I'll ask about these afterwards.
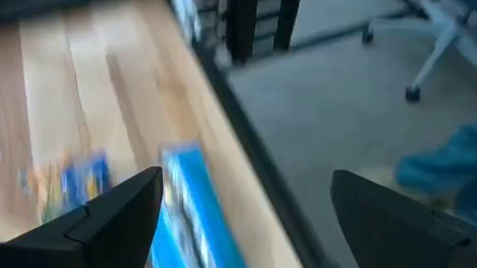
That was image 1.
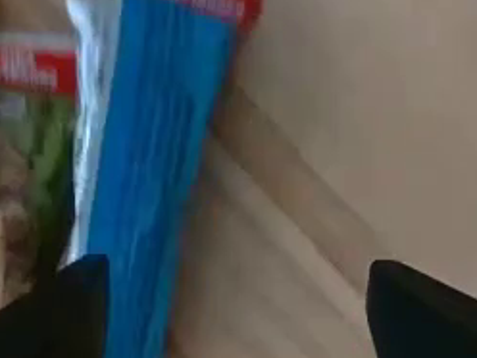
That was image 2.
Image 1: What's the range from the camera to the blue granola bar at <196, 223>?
23.2 cm
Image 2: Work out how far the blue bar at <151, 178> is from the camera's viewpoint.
13.8 cm
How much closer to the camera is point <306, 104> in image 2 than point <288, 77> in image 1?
126.6 cm
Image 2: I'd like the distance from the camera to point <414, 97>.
14.1 cm
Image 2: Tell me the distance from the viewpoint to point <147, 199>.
13.9 cm
